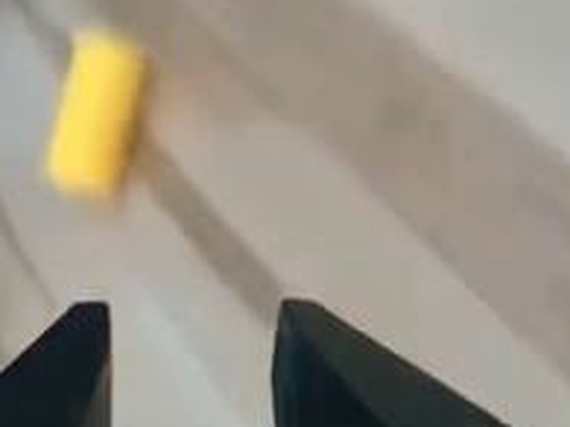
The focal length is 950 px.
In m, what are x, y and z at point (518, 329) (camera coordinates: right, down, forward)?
(0.064, 0.032, 0.286)

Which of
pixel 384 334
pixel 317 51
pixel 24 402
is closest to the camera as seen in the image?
pixel 24 402

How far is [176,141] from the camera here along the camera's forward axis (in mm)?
374

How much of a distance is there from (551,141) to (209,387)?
141mm

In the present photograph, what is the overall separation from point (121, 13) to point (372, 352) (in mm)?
340

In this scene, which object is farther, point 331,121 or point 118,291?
point 118,291

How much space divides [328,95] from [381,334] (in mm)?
85

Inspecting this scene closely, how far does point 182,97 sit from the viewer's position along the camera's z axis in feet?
1.240

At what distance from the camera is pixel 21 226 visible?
418mm

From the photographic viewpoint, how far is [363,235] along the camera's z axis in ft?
1.050

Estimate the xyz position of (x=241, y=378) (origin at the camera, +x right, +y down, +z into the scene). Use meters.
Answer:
(-0.017, 0.057, 0.335)

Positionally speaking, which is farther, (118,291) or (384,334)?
(118,291)

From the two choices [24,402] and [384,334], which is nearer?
[24,402]

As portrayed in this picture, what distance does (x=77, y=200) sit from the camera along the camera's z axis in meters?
0.401

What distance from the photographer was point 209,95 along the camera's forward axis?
370 millimetres

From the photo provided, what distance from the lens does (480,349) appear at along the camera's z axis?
29.1 centimetres

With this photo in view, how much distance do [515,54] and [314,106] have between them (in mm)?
71

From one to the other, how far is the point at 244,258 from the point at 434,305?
74 millimetres

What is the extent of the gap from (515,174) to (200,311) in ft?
0.400

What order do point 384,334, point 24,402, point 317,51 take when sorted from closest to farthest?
point 24,402
point 384,334
point 317,51

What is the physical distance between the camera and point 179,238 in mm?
365

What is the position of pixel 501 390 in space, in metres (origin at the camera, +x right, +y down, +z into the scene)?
(0.059, 0.050, 0.285)

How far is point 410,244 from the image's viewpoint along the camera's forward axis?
31.0cm
